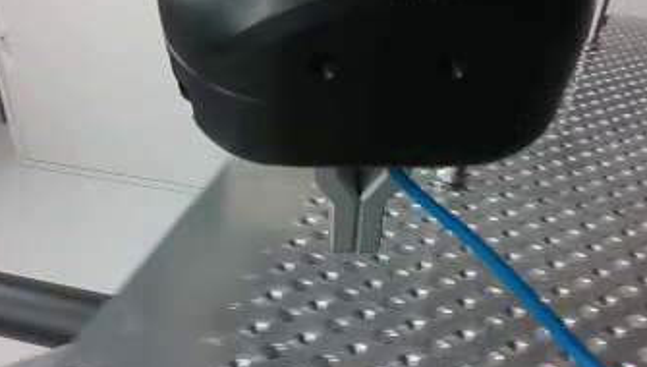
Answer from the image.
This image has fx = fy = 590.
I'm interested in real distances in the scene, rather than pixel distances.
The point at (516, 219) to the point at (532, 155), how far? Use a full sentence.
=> Going straight from the point at (516, 219) to the point at (532, 155) covers 8 cm.
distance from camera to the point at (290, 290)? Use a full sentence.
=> From where the picture was taken, the point at (290, 290) is about 25 cm away.
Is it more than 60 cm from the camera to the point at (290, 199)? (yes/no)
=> No
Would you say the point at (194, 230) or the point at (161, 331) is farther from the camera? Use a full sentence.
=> Given the point at (194, 230) and the point at (161, 331), the farther one from the lens is the point at (194, 230).
